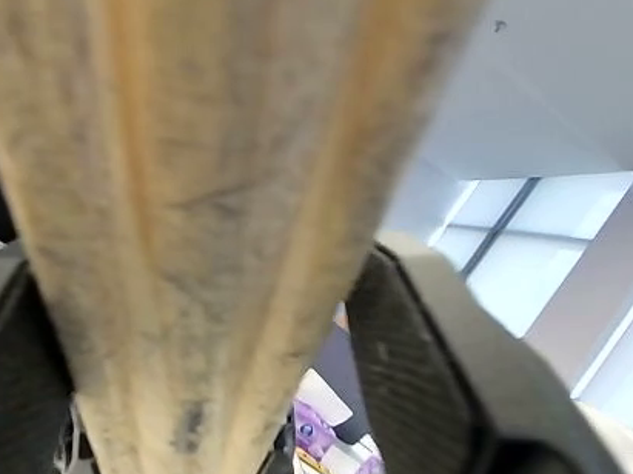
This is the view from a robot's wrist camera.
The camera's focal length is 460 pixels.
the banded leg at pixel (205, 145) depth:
5 centimetres
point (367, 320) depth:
7 centimetres
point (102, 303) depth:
6 centimetres
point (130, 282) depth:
6 centimetres
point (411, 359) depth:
6 centimetres
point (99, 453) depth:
10 centimetres
